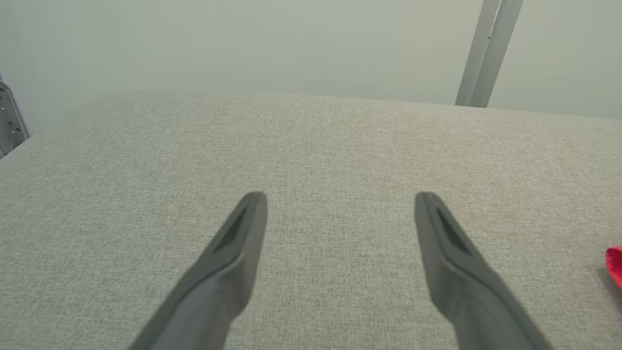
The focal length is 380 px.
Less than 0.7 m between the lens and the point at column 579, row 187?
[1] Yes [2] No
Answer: [1]
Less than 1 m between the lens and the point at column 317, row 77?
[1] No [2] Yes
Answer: [2]
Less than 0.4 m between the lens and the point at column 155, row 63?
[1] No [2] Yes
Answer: [1]
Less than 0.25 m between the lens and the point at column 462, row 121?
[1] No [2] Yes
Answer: [1]
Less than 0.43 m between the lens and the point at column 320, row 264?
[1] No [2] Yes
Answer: [2]
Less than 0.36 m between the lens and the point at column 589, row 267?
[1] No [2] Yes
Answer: [2]
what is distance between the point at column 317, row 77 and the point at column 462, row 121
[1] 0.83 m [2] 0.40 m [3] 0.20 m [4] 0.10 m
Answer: [2]
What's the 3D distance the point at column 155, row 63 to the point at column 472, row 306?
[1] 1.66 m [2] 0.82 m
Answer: [2]
